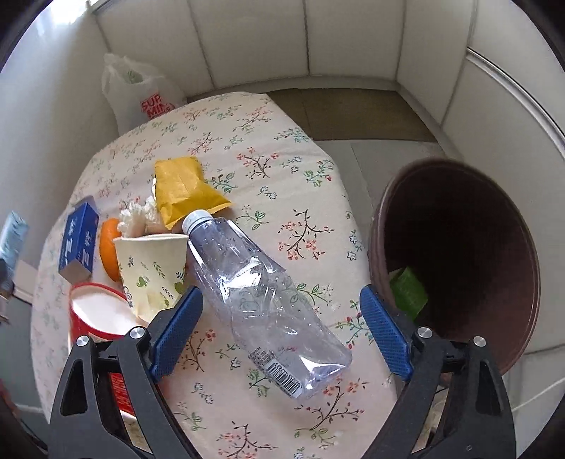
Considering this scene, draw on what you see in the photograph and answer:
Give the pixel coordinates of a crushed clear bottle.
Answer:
(261, 289)

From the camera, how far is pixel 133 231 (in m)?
0.195

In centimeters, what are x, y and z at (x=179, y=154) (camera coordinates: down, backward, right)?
(-11.8, -29.5, -16.0)

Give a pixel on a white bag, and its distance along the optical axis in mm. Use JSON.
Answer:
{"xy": [141, 95], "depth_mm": 547}

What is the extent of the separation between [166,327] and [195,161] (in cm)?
23.2

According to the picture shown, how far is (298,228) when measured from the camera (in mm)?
215

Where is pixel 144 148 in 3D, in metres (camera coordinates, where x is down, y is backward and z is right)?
(-0.155, -0.328, -0.260)

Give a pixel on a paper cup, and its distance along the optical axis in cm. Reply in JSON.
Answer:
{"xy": [152, 264], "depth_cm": 14.5}

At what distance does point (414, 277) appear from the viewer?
1.273ft

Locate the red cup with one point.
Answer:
(99, 314)

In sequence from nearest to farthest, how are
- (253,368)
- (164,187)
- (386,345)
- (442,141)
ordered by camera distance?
(386,345)
(253,368)
(164,187)
(442,141)

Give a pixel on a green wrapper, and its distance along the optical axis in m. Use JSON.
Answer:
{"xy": [408, 291], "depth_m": 0.382}

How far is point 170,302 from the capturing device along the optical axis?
0.151 meters

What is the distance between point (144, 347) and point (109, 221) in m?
0.245

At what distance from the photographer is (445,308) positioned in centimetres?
32.4

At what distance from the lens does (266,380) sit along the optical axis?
0.496 feet

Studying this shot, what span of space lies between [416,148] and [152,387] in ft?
2.702

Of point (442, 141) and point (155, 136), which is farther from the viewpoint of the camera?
point (442, 141)

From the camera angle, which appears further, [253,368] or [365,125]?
[365,125]

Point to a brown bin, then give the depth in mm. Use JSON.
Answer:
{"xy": [459, 254], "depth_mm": 284}

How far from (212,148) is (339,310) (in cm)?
26.7

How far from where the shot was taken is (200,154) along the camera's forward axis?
286 millimetres

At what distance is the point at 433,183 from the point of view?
0.224m
